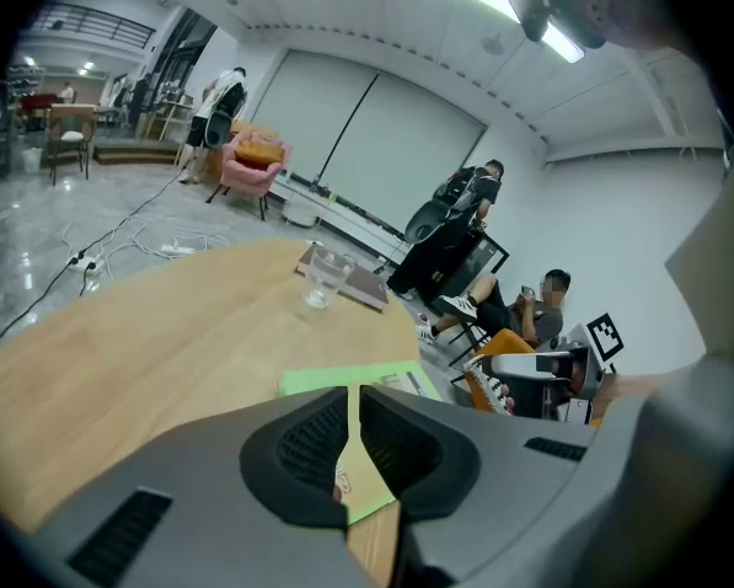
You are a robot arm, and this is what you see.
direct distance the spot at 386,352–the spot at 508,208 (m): 3.03
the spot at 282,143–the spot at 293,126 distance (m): 1.07
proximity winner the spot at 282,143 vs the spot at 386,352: spot at 386,352
